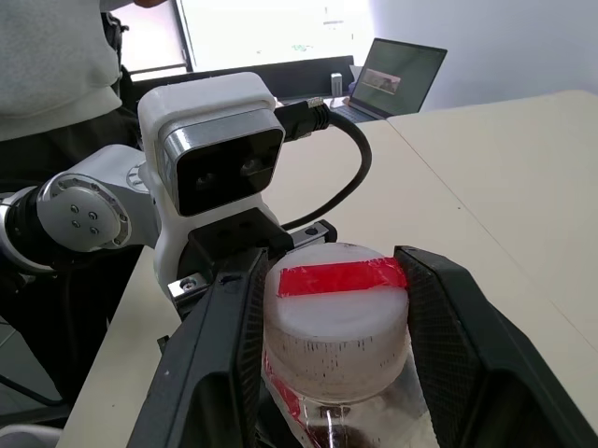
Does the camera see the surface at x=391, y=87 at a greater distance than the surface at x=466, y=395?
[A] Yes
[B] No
[A]
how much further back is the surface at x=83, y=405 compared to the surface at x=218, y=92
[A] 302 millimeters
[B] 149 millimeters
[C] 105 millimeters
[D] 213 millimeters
[B]
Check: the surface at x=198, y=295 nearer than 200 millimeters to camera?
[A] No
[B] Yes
[B]
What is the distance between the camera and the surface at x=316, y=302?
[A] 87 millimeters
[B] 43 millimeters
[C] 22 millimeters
[A]
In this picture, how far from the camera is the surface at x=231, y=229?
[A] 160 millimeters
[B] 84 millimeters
[A]
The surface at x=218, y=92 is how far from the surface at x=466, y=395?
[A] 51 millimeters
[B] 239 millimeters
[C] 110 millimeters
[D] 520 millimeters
[C]
